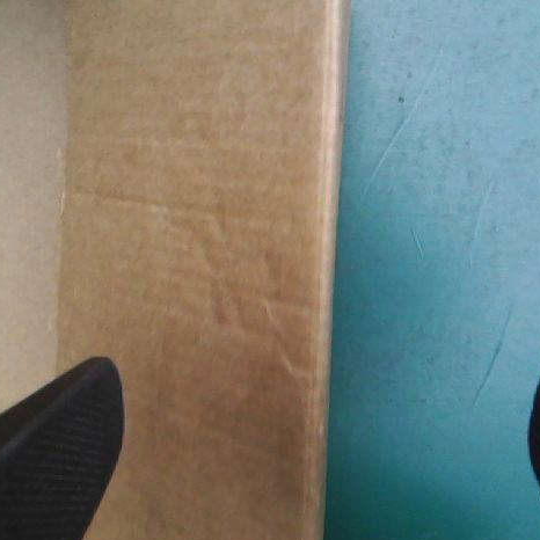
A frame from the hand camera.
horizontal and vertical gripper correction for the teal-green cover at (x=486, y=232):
Right: 2.5 inches and up: 0.0 inches
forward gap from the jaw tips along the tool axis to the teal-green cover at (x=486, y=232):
4.4 inches
